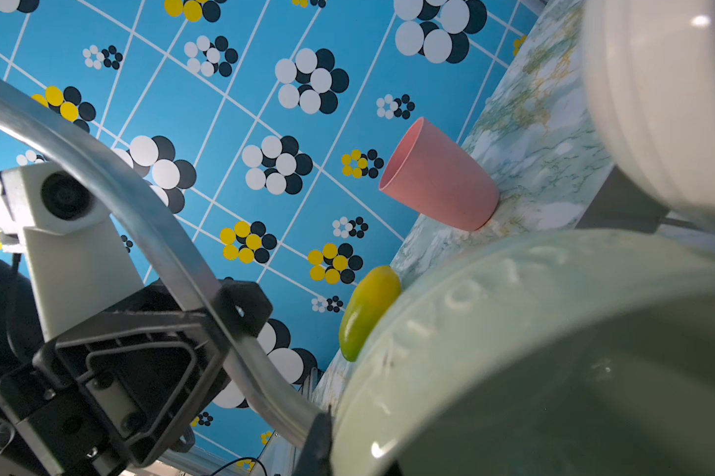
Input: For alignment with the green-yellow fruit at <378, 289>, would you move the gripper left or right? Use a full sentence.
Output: The lateral correction needed for the green-yellow fruit at <378, 289> is to the right.
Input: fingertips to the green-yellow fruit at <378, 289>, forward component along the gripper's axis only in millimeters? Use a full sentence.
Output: The forward offset of the green-yellow fruit at <378, 289> from the gripper's fingertips along the tool axis is 284 mm.
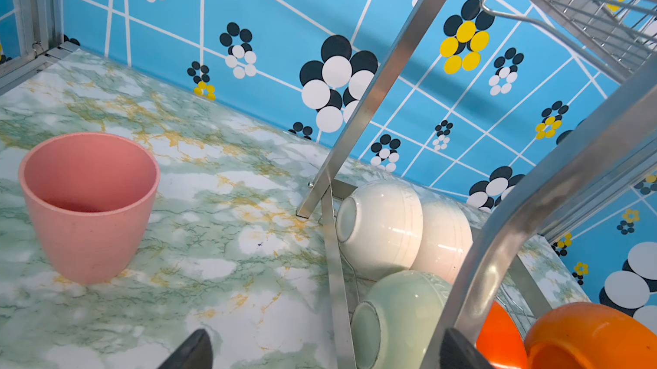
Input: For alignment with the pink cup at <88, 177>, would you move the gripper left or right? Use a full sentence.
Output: The lateral correction needed for the pink cup at <88, 177> is to the left.
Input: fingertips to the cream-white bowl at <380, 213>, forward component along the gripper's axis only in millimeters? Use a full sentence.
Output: The forward offset of the cream-white bowl at <380, 213> from the gripper's fingertips along the tool axis is 203 mm.
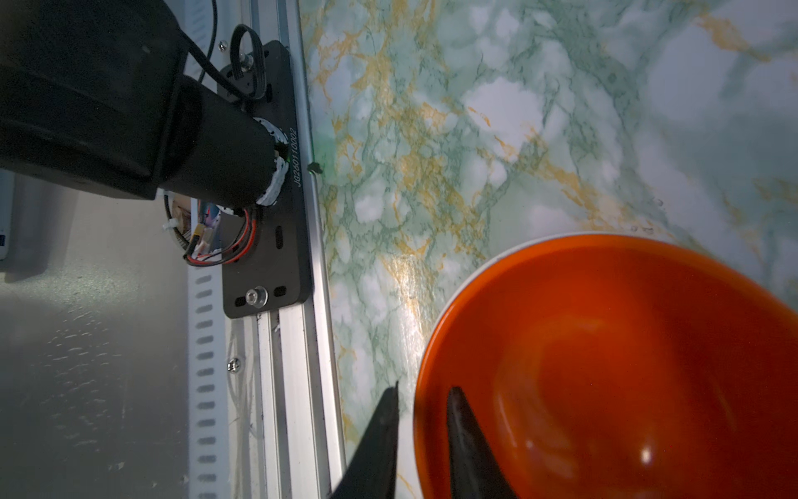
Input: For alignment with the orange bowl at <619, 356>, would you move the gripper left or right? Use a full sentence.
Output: The lateral correction needed for the orange bowl at <619, 356> is to the right.
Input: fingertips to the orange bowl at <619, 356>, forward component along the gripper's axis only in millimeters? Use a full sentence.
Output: The forward offset of the orange bowl at <619, 356> from the gripper's fingertips along the tool axis is 17 mm.
